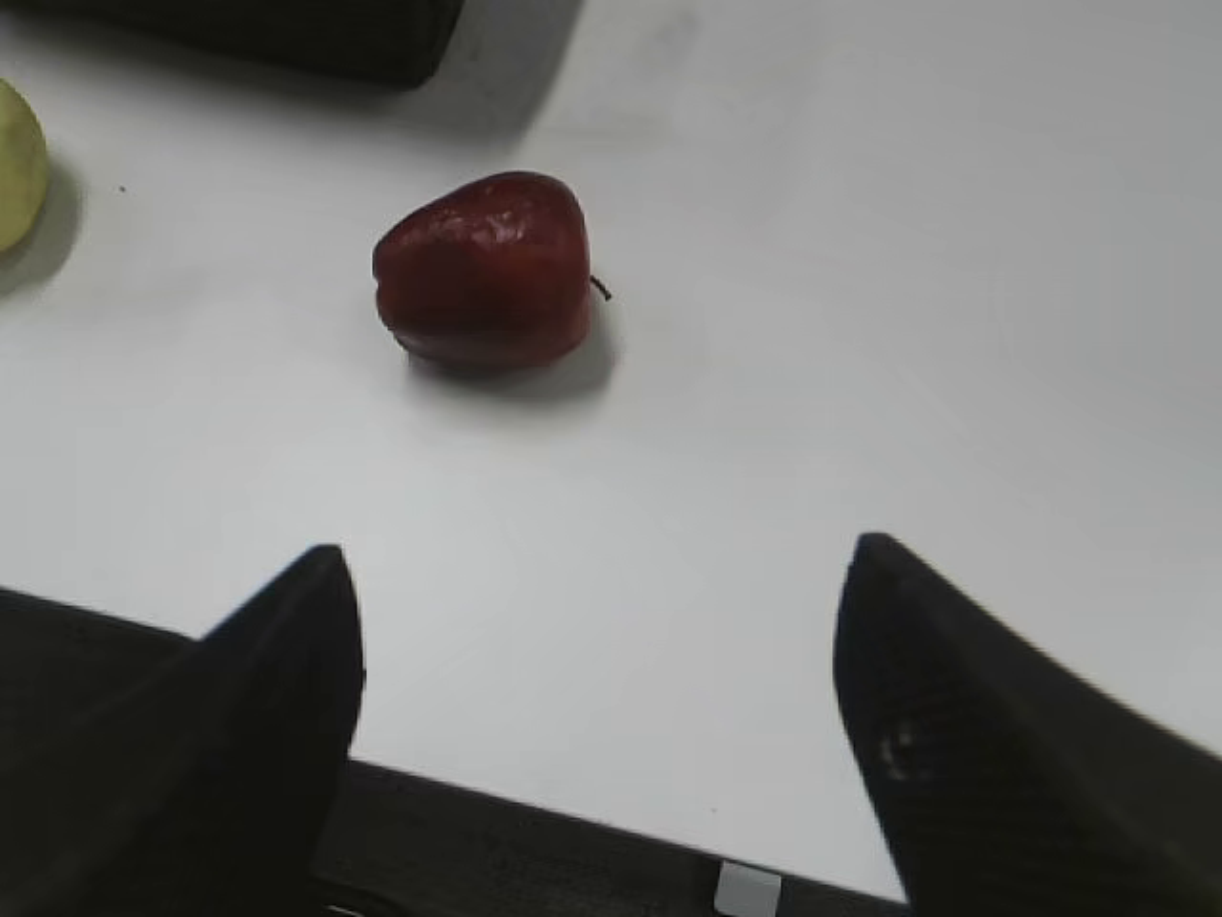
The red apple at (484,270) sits 32.1 centimeters from the camera.
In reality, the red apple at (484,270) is 7.9 centimeters wide.
